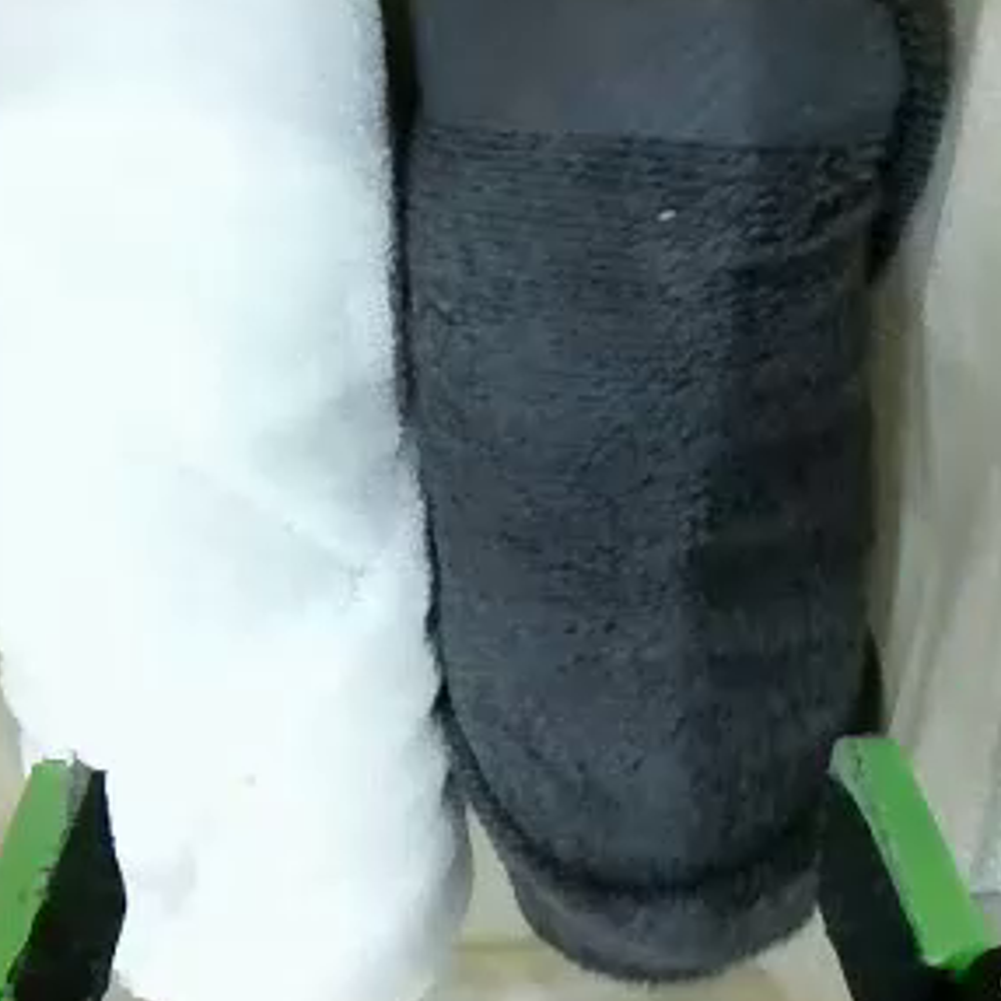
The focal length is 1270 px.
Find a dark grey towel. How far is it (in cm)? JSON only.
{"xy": [666, 96], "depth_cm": 15.0}
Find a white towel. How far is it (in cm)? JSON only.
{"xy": [113, 75], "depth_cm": 15.3}
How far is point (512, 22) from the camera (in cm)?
15.5
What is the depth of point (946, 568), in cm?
15.9
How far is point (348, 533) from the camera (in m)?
0.19
